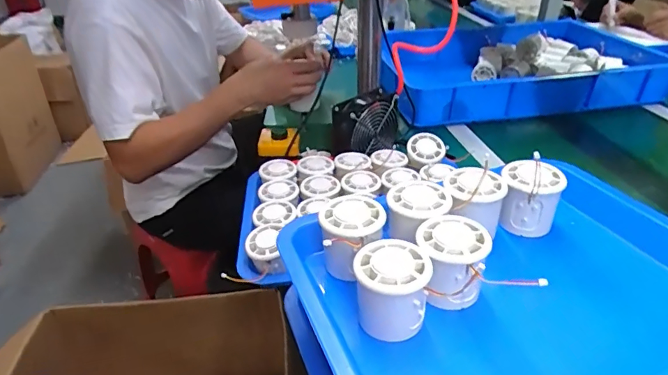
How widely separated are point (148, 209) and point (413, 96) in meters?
0.633

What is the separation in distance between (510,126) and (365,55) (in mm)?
371

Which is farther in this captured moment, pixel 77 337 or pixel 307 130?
pixel 77 337

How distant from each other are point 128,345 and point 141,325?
0.067 m

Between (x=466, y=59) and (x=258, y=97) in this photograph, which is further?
(x=466, y=59)

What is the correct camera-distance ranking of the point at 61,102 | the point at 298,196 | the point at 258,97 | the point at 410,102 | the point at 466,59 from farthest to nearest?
the point at 61,102 > the point at 466,59 > the point at 410,102 > the point at 258,97 > the point at 298,196

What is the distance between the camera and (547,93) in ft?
3.201

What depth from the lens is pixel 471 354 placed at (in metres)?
0.469

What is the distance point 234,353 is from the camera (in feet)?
3.522

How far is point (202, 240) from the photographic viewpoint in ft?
3.712

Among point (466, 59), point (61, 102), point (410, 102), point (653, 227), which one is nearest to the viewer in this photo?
point (653, 227)

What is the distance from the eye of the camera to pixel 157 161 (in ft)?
2.659

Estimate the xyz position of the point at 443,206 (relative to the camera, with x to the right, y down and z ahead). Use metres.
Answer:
(0.096, 0.017, 0.404)

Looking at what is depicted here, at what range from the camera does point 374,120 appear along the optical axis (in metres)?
0.786

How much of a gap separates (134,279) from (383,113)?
128.1 cm

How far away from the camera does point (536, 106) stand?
39.01 inches

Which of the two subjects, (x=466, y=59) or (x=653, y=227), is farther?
(x=466, y=59)

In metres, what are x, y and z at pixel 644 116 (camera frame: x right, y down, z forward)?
(0.690, -0.157, 1.028)

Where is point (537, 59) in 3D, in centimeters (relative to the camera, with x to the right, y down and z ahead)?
(51.2, -32.2, 116.5)

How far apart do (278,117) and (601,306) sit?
634 mm

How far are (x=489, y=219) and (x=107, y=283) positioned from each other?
1574mm

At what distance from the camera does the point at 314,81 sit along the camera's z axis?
0.852 metres

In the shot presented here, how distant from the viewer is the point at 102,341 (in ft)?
3.276
